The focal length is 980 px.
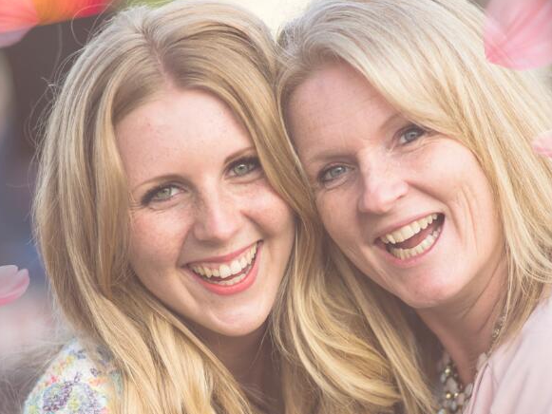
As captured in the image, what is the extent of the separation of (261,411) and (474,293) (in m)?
0.80

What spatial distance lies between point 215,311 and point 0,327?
2.97 metres

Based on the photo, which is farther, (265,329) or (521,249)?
(265,329)

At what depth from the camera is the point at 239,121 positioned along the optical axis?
2758mm

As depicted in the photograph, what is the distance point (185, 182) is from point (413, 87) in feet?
2.25

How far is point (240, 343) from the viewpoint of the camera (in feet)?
10.3

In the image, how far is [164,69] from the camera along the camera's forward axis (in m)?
2.79

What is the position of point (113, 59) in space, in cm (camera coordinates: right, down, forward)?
(-47, -43, 282)

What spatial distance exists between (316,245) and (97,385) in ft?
2.51

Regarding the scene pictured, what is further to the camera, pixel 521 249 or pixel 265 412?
pixel 265 412

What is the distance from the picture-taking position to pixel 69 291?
2.98 m

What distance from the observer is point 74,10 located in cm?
503

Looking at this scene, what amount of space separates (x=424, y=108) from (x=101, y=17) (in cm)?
241

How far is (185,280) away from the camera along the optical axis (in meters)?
2.85

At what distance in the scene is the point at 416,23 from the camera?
2633 millimetres

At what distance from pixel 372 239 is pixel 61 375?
3.17ft

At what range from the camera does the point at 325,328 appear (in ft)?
9.86

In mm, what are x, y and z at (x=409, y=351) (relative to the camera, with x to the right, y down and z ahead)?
(416, 453, 3057)

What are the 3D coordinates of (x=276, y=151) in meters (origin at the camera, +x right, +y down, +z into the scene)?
(0.00, -0.16, 2.75)

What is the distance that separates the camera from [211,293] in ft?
9.30
